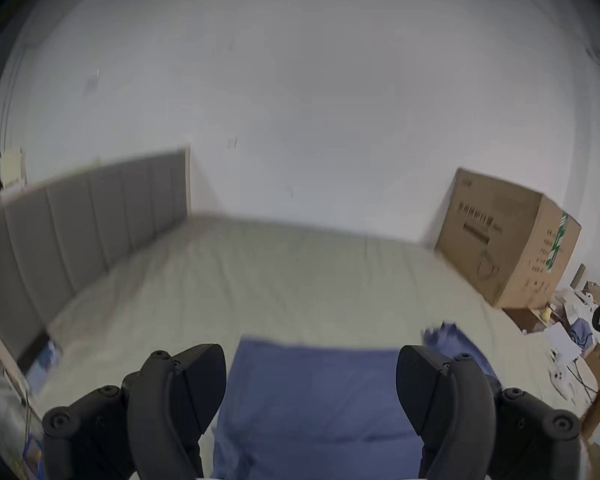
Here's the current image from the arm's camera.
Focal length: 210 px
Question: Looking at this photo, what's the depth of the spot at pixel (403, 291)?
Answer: In this image, the depth of the spot at pixel (403, 291) is roughly 65.6 cm.

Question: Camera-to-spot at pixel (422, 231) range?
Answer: The estimated depth of the spot at pixel (422, 231) from the camera is 113.3 cm.

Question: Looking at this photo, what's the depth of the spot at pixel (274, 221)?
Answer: The z-distance from the camera to the spot at pixel (274, 221) is 114.6 cm.

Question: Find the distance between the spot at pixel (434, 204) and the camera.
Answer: From where the picture was taken, the spot at pixel (434, 204) is about 106.0 cm away.

